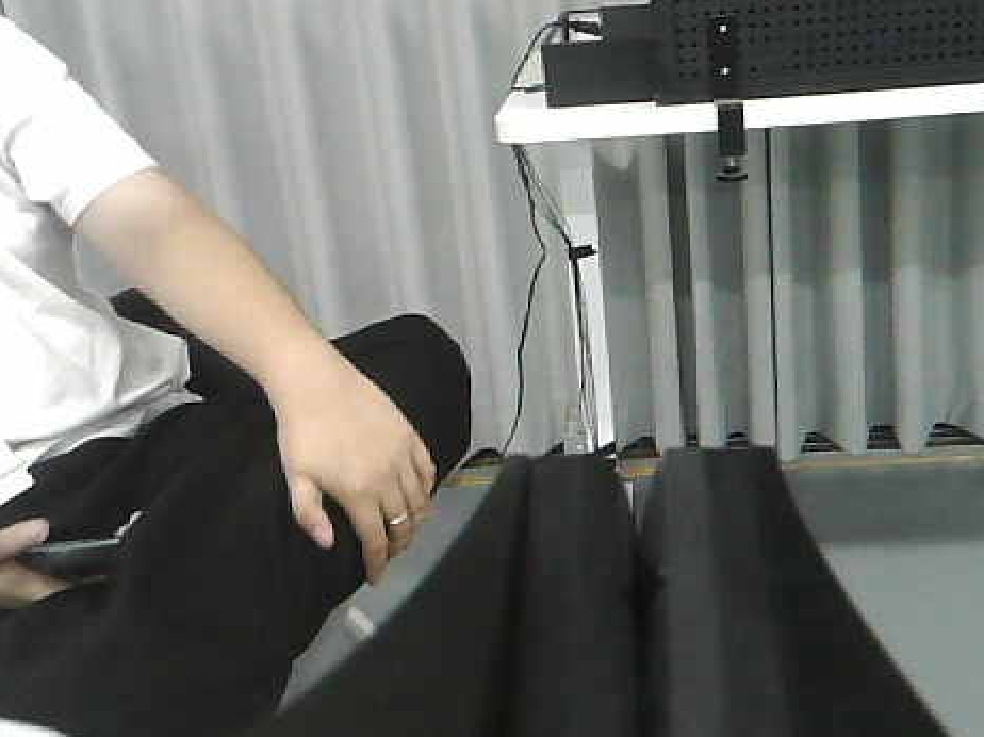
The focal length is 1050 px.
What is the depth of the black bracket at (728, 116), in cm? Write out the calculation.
Physical size ≈ 17.6 cm
Edge pixels: (721, 15), (733, 181)
Size in the image = √((733 − 721)² + (181 − 15)²) = 166 px
Distance from the camera = focal length × physical size ÷ size in the image = 1050 × 17.6 ÷ 166 = 111.3 cm
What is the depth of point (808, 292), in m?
1.962
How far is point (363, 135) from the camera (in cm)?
190.8
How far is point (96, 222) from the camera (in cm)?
83.8
